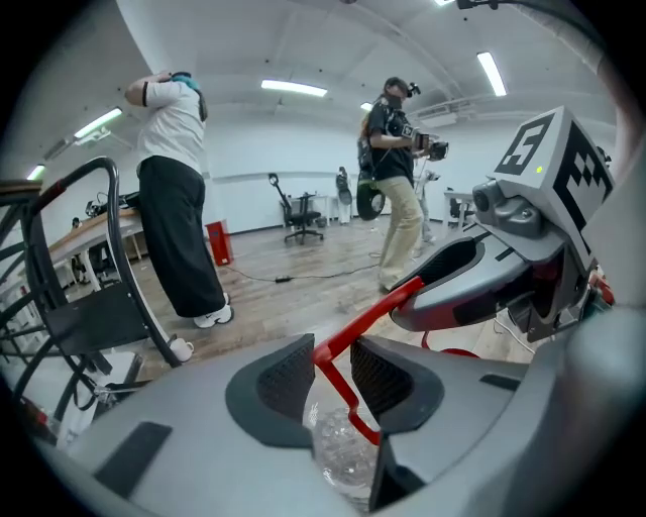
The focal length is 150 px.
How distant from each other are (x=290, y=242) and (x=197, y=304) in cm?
194.2

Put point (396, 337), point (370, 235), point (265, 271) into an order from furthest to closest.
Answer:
point (370, 235) → point (265, 271) → point (396, 337)

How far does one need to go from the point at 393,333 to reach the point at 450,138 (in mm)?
5250

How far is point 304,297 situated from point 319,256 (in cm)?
81.0

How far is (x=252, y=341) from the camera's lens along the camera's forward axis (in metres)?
0.700

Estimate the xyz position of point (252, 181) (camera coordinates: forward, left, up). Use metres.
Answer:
(3.453, 1.970, 2.001)

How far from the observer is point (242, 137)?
2.895 metres

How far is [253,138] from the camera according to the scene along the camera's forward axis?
9.919ft

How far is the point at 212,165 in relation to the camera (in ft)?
9.229

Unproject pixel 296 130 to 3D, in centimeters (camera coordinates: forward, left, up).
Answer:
(339.2, 89.9, 348.7)

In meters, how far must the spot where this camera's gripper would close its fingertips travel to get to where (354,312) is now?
0.852

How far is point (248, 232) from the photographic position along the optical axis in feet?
12.608

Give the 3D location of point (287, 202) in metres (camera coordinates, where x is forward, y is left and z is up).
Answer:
(2.307, 0.672, 0.900)

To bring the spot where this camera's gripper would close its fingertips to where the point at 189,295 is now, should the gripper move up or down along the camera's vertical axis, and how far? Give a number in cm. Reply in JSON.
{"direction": "down", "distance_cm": 14.4}

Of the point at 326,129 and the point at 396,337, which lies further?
the point at 326,129

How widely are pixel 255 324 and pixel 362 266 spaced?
1095 millimetres

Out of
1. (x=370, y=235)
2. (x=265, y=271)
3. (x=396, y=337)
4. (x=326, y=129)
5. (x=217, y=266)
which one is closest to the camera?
(x=396, y=337)

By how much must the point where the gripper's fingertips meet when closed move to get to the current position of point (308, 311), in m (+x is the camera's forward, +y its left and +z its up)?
(0.820, 0.140, -0.281)

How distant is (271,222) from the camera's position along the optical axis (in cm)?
406.5

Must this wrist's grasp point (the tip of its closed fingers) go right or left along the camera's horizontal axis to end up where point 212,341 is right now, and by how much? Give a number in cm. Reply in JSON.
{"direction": "left", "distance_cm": 66.1}

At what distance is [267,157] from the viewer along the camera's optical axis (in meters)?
3.370

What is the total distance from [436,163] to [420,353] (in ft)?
17.917

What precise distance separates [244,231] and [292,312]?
369.2 cm

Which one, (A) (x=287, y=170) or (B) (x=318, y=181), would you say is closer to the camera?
(A) (x=287, y=170)

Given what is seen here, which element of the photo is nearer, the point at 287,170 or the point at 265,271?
the point at 265,271

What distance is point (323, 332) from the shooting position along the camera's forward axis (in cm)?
76.5

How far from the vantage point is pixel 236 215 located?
3561 millimetres
